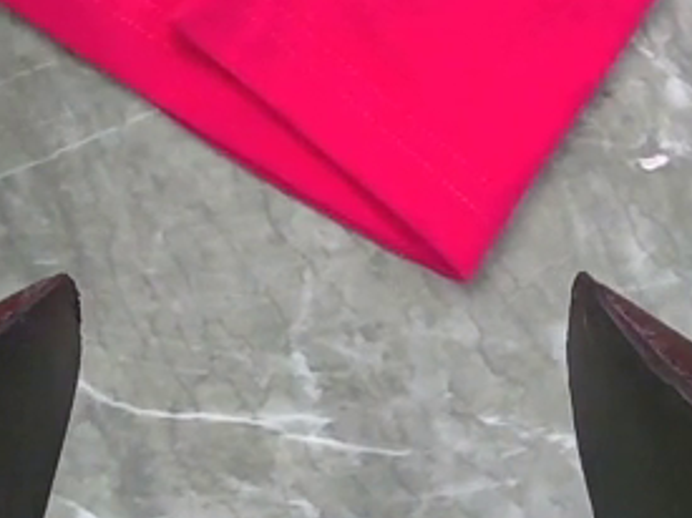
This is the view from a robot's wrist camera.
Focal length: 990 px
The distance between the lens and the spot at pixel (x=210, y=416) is 10.2 in.
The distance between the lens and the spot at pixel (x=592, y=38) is 10.0 in.
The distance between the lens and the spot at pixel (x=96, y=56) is 10.1 in.
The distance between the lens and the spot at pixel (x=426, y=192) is 10.0 in.
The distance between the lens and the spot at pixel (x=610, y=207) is 10.2 in.
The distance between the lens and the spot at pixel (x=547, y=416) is 10.2 in.
